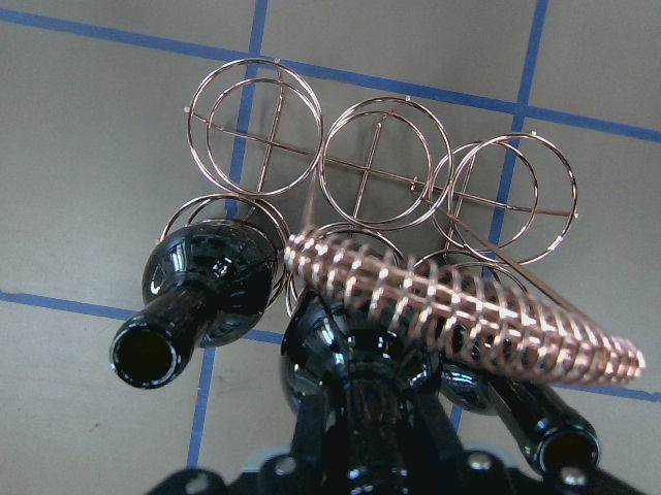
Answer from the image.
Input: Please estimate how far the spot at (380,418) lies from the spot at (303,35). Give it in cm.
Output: 35.2 cm
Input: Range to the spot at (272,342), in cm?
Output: 43.8 cm
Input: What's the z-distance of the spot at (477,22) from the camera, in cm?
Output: 40.6 cm
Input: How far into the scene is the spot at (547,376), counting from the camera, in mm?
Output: 117 mm
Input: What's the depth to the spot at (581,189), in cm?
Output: 42.8 cm
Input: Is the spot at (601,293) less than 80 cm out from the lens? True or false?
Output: True
